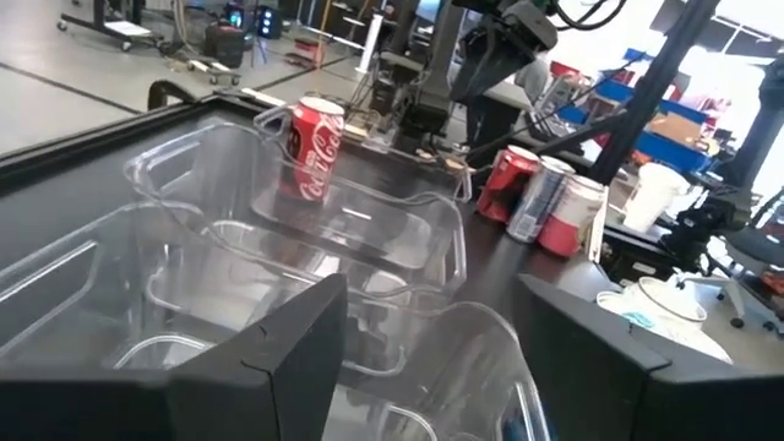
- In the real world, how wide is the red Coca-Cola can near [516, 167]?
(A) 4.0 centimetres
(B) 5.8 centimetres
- (B) 5.8 centimetres
